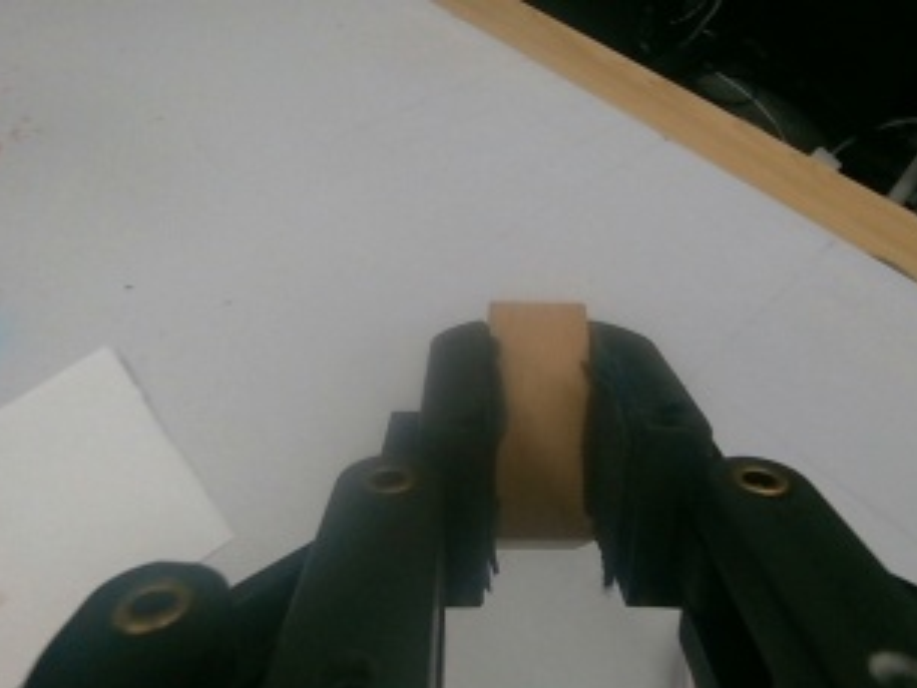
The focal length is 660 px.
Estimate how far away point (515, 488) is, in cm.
9.1
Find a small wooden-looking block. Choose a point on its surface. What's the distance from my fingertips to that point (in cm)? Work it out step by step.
Where the fingertips would meet: at (534, 398), depth ~ 11.2 cm
Small wooden-looking block: at (539, 410), depth ~ 9.5 cm
Ahead = object depth - fingertip depth = 9.5 - 11.2 = -1.7 cm
Right of the fingertips ~ -0.1 cm
Down from the fingertips ~ 0.1 cm
Straight-line distance = sqrt(ahead**2 + right**2 + down**2) = sqrt((-1.7)**2 + (-0.1)**2 + 0.1**2) = 1.7 cm
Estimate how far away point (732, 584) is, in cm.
6.3
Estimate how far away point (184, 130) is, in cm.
36.6
